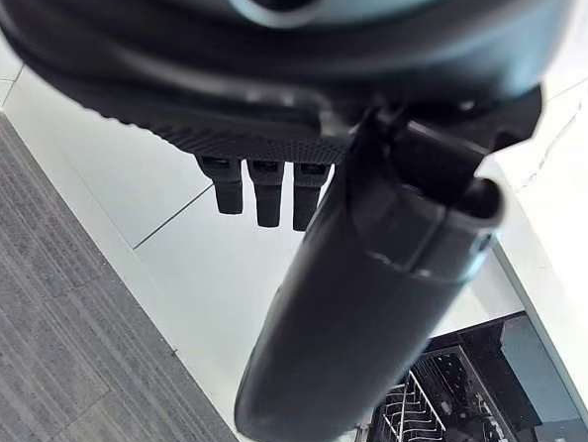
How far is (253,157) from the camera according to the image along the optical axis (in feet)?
0.288

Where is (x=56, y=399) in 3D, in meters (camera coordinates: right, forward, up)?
(-0.452, 0.595, -0.342)

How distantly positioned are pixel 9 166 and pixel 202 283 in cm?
53.3

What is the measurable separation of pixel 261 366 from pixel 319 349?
0.64 inches

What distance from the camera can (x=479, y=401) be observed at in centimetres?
52.4

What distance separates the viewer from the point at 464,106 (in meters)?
0.051

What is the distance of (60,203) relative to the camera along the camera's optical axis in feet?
2.607

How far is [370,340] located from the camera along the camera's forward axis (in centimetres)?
5.9

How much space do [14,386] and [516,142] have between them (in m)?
0.809

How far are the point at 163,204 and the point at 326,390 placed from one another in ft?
2.205

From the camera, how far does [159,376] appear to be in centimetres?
74.7

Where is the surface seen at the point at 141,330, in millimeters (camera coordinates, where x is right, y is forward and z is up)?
(-379, 771, -272)

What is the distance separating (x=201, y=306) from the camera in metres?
0.736

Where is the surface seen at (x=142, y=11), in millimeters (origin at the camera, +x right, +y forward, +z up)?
(-20, 41, 27)

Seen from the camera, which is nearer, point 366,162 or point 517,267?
point 366,162

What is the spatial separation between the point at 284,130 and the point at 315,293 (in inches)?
1.25

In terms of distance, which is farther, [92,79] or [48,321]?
[48,321]

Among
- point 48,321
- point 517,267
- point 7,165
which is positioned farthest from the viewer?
point 7,165

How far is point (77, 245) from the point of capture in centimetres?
77.1

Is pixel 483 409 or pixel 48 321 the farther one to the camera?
pixel 48 321

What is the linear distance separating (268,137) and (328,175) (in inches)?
2.49

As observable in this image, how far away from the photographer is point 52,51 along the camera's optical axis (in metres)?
0.047

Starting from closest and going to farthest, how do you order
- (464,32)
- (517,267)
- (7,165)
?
(464,32), (517,267), (7,165)
